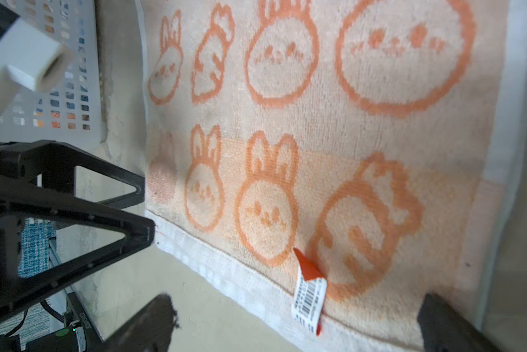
- distance, fingertips to the barcode label @ (310, 290): 4 cm
